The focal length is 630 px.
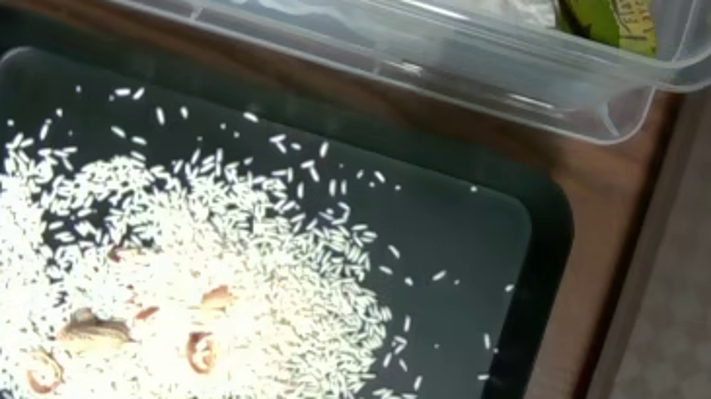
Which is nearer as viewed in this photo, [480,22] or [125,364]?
[480,22]

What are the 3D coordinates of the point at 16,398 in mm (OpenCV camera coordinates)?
(-148, 89, 302)

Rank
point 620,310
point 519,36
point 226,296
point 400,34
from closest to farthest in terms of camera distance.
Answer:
point 519,36 < point 400,34 < point 620,310 < point 226,296

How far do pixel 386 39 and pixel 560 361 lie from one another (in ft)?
0.53

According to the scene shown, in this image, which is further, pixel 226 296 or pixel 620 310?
pixel 226 296

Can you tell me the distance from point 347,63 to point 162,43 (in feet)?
0.27

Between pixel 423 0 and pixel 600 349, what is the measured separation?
17.3cm

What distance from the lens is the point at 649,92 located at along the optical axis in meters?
0.27

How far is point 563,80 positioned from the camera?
233 millimetres

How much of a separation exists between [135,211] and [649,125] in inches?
9.26

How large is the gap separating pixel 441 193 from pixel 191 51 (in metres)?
0.13

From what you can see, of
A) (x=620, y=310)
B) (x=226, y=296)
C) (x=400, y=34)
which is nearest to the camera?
(x=400, y=34)

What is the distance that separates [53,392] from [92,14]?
0.17 metres

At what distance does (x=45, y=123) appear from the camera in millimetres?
307

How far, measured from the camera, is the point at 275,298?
28.9 cm

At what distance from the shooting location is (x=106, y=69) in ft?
1.00

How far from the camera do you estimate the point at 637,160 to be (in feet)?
0.90

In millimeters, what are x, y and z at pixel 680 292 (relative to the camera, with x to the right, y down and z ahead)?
(148, 42, 268)

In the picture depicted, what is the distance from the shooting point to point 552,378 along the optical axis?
27.4 cm

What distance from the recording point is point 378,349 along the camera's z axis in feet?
0.93

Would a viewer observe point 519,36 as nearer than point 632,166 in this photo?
Yes

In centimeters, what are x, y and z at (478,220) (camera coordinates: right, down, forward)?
(5.6, 1.0, 28.1)

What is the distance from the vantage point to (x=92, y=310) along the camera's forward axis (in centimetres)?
29.9
